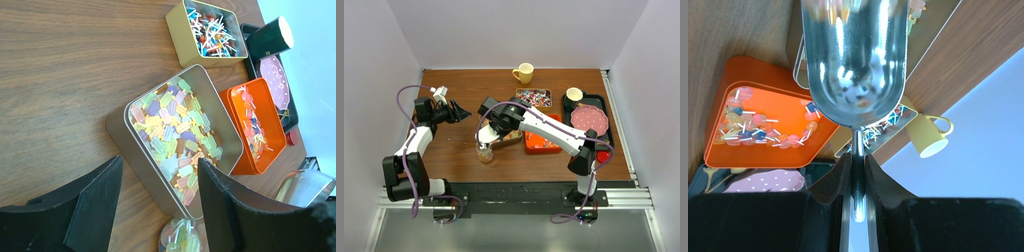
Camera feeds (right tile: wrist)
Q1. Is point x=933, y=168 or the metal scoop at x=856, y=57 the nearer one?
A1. Should be the metal scoop at x=856, y=57.

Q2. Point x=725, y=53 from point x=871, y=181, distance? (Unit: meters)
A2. Straight line: 0.270 m.

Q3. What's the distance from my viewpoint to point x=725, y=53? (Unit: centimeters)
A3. The depth is 25.9 cm.

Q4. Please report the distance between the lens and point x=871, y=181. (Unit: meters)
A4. Its depth is about 0.091 m.

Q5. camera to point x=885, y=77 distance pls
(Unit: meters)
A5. The depth is 0.125 m.

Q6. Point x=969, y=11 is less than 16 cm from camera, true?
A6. No

